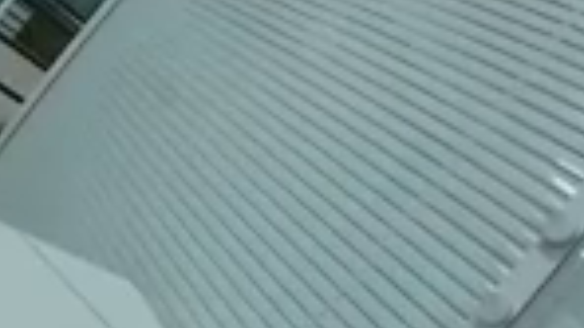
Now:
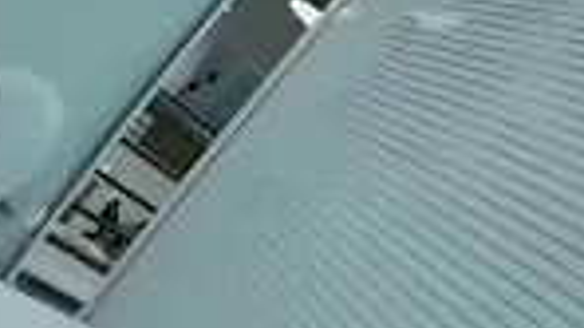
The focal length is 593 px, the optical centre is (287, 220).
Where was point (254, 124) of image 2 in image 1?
[124, 7]
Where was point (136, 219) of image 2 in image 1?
[7, 111]
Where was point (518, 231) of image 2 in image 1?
[366, 106]
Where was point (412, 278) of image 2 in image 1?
[267, 151]
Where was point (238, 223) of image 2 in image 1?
[106, 105]
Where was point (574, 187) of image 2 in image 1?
[419, 66]
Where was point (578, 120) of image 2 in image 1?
[428, 5]
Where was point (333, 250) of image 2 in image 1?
[195, 128]
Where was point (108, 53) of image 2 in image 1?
out of view
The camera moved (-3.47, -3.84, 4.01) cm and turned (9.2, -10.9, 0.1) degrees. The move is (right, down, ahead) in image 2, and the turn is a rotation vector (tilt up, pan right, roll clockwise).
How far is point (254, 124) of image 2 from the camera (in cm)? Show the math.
Match in image 1: (124, 7)
Lens distortion: too large to triangulate
Depth by eye ≈ 122.2 cm
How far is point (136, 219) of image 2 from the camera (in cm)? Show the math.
Match in image 1: (7, 111)
Lens distortion: too large to triangulate
Depth by eye ≈ 229.7 cm
